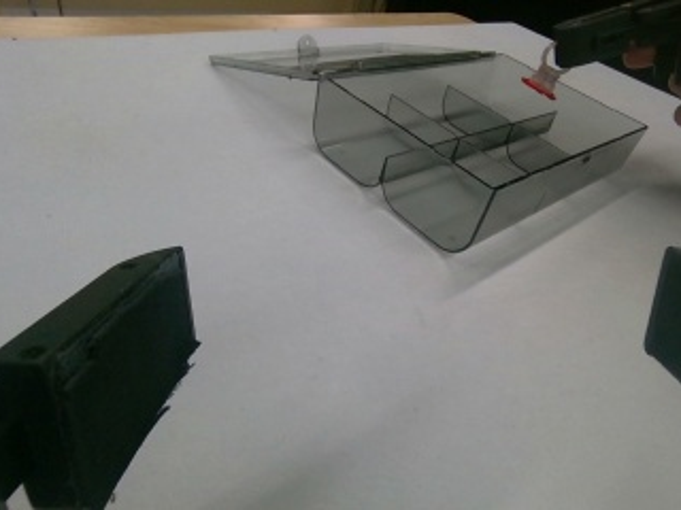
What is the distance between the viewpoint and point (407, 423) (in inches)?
6.08

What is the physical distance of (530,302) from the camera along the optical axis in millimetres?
210

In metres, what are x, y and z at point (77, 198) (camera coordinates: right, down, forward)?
(-0.115, -0.025, 0.211)

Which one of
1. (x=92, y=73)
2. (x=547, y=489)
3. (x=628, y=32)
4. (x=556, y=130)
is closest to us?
(x=547, y=489)

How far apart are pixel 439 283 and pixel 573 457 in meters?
0.087

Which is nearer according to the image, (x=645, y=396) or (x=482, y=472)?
(x=482, y=472)

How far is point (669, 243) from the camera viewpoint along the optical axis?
0.892 feet

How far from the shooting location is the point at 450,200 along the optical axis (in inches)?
8.27

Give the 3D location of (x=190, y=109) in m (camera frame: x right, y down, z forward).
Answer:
(-0.091, -0.089, 0.289)

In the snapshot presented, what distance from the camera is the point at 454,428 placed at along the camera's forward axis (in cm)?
15.6

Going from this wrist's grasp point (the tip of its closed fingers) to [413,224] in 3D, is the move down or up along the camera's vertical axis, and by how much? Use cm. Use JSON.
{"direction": "up", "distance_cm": 2.3}

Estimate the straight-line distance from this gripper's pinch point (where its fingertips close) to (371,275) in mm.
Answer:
93

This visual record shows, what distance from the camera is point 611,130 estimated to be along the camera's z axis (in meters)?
0.304

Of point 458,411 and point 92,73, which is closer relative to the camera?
point 458,411

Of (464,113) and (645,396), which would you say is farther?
(464,113)

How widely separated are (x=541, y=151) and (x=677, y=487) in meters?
0.236

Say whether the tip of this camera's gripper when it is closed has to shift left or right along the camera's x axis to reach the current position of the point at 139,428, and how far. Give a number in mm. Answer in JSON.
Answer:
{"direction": "left", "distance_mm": 47}

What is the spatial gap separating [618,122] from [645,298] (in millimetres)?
138

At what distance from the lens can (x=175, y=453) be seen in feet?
0.446

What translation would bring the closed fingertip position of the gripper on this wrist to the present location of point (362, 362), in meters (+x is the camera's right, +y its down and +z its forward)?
(-0.009, 0.032, 0.058)

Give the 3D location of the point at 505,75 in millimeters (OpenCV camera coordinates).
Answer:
(129, -141, 352)

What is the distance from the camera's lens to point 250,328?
17.3 cm

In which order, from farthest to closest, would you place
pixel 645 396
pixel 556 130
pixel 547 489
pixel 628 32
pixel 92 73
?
pixel 556 130 > pixel 92 73 > pixel 628 32 > pixel 645 396 > pixel 547 489

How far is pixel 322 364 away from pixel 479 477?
0.210 ft

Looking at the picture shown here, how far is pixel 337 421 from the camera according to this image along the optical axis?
15.1 centimetres

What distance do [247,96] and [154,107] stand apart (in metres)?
0.062

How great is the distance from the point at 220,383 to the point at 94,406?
96 millimetres
